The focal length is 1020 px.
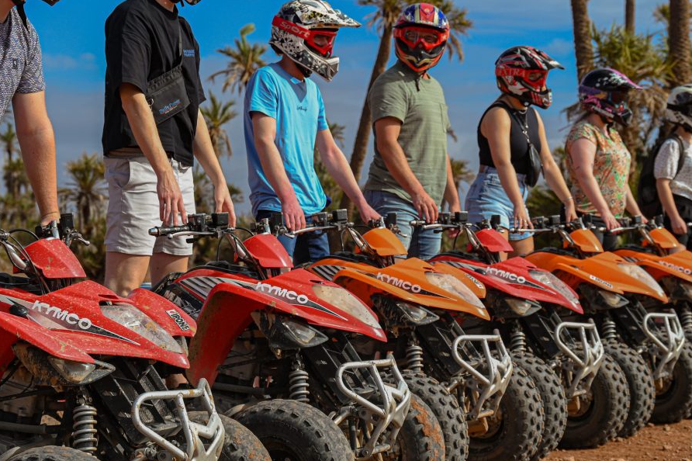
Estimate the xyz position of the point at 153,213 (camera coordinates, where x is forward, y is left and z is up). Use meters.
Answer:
(4.79, 0.90, 0.08)

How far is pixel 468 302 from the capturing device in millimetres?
4968

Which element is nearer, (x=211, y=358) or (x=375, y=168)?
(x=211, y=358)

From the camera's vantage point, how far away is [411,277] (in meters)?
4.91

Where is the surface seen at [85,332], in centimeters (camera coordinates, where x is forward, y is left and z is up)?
(326, 83, -32)

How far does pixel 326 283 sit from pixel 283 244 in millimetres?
1006

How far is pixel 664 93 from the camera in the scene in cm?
2286

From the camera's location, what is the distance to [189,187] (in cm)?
506

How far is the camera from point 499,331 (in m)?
5.90

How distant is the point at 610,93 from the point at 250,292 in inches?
193

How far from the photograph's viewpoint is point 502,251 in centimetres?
618

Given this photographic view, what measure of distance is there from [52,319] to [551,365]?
128 inches

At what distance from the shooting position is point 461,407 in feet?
16.1

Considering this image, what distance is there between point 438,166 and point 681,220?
3.27 m

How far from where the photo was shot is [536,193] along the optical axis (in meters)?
20.4

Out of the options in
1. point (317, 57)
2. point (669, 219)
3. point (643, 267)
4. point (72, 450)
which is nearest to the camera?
point (72, 450)

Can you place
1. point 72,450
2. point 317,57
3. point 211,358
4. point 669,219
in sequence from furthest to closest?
point 669,219
point 317,57
point 211,358
point 72,450

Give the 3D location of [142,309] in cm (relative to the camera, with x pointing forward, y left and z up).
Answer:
(357, 71, -28)

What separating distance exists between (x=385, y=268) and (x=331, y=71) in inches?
53.0

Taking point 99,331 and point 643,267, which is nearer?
point 99,331

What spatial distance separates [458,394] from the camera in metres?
4.92

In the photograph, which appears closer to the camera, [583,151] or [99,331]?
[99,331]

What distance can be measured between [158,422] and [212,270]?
1.29m
